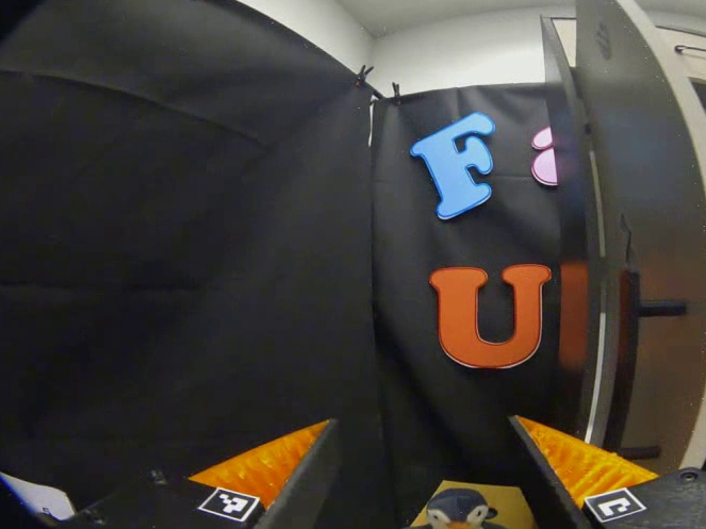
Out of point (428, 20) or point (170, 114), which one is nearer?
point (170, 114)

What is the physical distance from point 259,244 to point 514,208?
2.179ft

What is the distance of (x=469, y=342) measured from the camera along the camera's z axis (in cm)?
85.0

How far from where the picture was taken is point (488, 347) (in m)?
0.823

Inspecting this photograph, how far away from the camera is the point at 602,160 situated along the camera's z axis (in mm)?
276

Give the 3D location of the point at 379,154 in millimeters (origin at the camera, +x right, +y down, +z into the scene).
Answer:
(71, -386, 1007)

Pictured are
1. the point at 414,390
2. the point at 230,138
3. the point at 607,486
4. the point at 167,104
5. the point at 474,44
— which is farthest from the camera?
the point at 474,44

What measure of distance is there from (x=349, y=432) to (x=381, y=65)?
5.848 feet

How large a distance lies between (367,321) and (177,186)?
24.02 inches

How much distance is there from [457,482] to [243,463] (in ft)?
3.176

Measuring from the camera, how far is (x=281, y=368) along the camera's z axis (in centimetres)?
69.7

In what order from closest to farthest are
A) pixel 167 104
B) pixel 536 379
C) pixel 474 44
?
pixel 167 104 < pixel 536 379 < pixel 474 44

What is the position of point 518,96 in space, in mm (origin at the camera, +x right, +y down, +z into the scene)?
(485, -615, 859)

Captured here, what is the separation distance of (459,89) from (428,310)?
0.813 m

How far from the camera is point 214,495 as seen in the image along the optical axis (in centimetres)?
7.0

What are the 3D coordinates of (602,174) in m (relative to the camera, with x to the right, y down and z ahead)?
(0.262, -0.117, 0.284)

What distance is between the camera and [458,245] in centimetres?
90.7

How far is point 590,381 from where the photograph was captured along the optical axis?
28.7 centimetres

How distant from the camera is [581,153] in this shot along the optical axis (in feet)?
1.011

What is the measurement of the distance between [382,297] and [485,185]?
464 mm

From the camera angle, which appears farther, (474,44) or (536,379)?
(474,44)

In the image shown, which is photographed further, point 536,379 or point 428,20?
point 428,20

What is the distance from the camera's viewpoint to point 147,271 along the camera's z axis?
0.509 m
